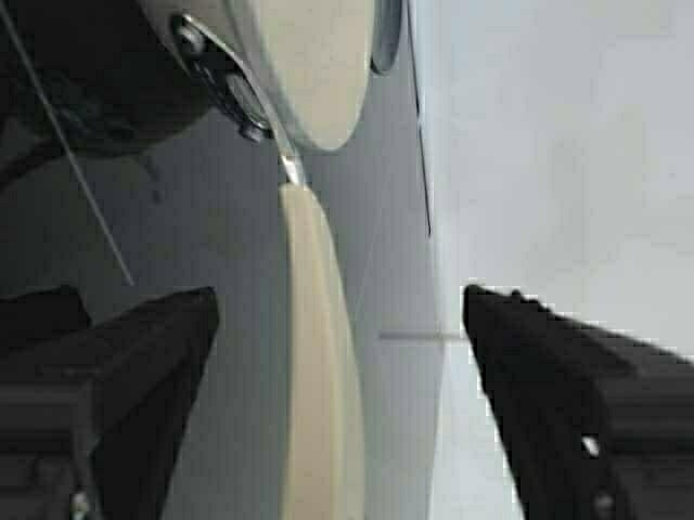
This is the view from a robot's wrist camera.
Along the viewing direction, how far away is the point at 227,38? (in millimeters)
143 millimeters

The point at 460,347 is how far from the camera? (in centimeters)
87.6 centimeters

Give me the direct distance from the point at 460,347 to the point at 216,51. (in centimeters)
75.8 centimeters

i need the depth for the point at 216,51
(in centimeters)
14.6 centimeters

